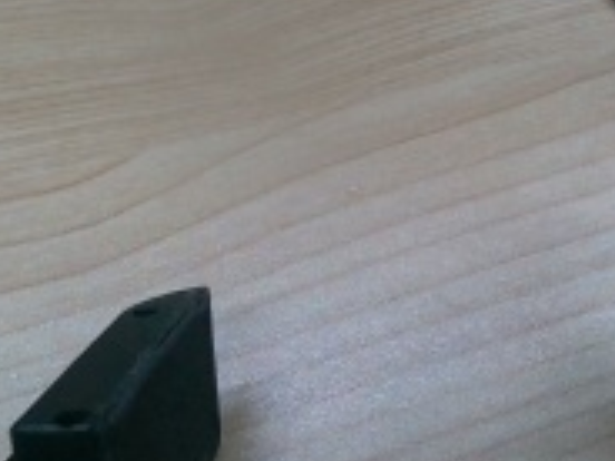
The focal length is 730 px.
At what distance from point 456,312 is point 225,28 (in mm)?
81

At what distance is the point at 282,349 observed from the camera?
4.53 inches

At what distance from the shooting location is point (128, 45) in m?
0.157

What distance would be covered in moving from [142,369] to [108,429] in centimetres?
1.0

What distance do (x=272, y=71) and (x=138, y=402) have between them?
94 mm

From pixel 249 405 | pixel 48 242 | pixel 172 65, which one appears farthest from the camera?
pixel 172 65

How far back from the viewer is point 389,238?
12.5cm

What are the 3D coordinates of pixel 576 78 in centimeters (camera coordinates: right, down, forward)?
(5.4, -3.0, 14.4)

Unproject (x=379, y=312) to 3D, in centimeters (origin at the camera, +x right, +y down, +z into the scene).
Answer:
(1.2, 1.3, 11.7)

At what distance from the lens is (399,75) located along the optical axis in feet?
0.483

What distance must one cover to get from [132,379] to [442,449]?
0.052m

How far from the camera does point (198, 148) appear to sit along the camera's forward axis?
0.459ft

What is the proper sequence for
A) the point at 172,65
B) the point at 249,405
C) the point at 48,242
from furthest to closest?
1. the point at 172,65
2. the point at 48,242
3. the point at 249,405

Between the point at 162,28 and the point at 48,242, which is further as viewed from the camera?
the point at 162,28

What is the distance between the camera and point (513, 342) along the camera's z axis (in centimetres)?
11.2

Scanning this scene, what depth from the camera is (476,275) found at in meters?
0.120

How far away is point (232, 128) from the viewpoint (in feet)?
0.467

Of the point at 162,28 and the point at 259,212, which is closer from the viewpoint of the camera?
the point at 259,212

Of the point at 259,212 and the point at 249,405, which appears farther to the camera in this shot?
the point at 259,212

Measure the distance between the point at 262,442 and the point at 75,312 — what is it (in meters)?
0.039

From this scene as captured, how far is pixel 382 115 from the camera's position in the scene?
14.1 cm

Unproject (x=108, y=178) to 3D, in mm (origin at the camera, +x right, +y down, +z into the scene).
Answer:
(-36, -9, 138)

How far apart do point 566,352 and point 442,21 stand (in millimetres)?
78
